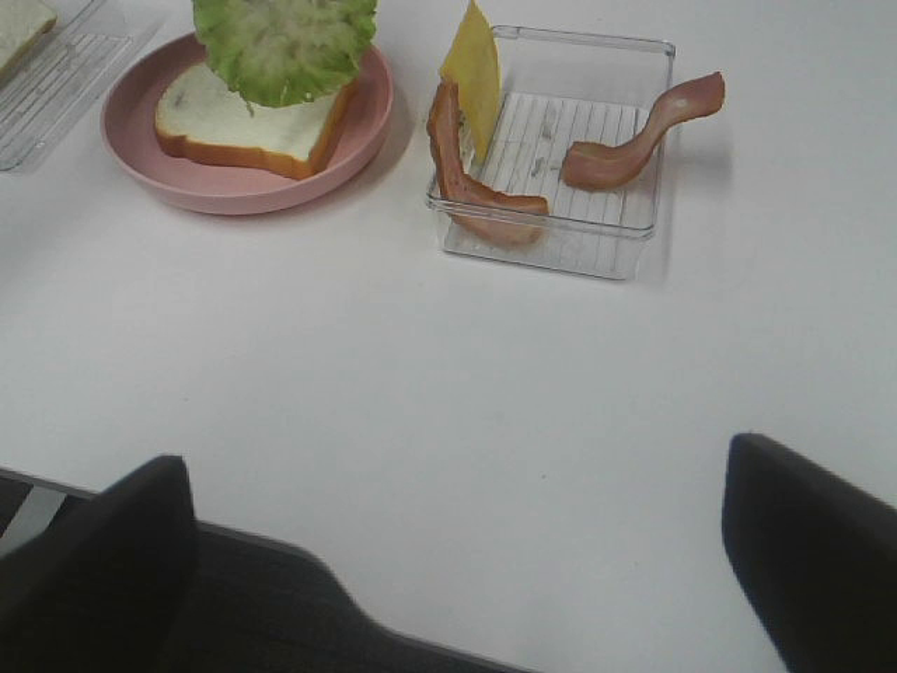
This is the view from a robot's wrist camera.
**L/R offset to the plate at pixel (139, 174) from the tips? I need it in cm. A rough figure will do.**
left 19

**Distance the end effector must still advance to draw even with the plate at pixel (139, 174)? I need it in cm. A rough figure will do. Just the number.**
35

